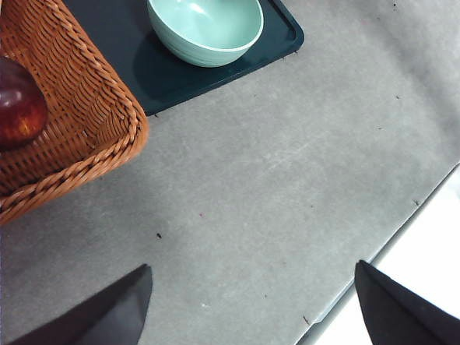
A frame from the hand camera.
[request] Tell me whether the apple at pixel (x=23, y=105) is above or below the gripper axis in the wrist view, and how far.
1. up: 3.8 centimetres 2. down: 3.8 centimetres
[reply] 1
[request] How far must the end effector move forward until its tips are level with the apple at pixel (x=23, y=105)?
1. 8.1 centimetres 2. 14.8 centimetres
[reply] 2
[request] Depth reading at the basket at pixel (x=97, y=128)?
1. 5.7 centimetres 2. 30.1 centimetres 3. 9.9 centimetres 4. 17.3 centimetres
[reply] 2
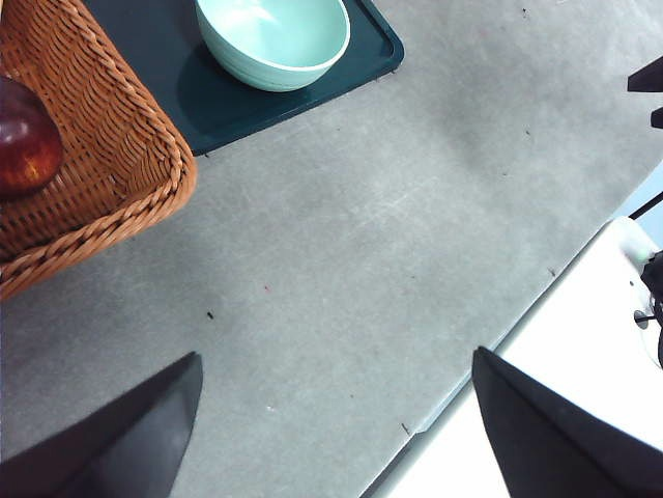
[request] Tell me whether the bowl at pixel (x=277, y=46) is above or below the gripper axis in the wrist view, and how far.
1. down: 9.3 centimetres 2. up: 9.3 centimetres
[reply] 2
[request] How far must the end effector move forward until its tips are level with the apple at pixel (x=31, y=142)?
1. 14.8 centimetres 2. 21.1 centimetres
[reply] 1
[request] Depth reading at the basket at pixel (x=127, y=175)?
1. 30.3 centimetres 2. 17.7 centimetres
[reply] 1
